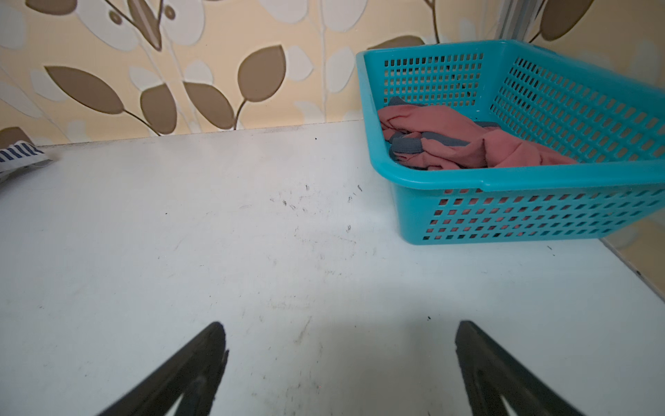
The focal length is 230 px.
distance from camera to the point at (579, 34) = 29 cm.
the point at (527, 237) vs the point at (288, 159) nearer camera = The point at (527, 237).
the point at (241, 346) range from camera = 18 cm.
